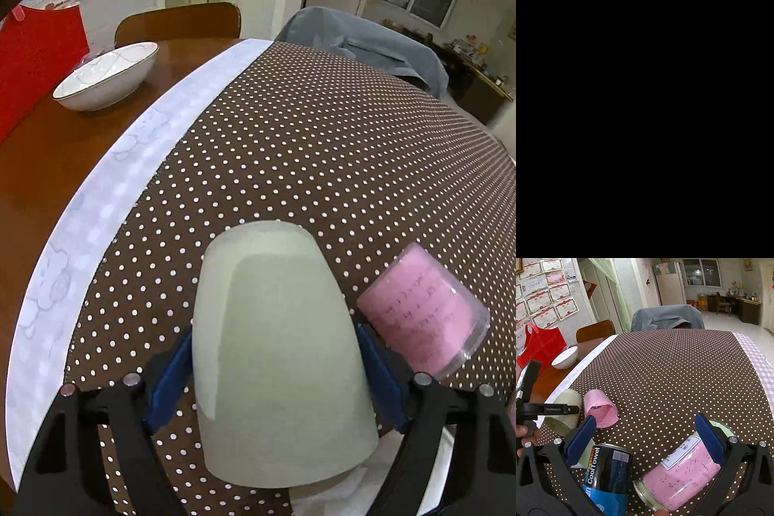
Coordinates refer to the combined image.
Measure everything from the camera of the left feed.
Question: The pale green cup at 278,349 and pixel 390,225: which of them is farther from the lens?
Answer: Pixel 390,225 is further away.

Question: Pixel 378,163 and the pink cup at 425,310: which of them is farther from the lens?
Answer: Pixel 378,163 is further away.

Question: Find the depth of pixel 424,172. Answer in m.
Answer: 0.209 meters.

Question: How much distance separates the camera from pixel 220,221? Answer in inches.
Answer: It's 6.6 inches away.

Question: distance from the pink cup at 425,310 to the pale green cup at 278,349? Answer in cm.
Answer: Somewhere around 7.8 centimeters.

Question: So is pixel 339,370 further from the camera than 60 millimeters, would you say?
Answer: Yep

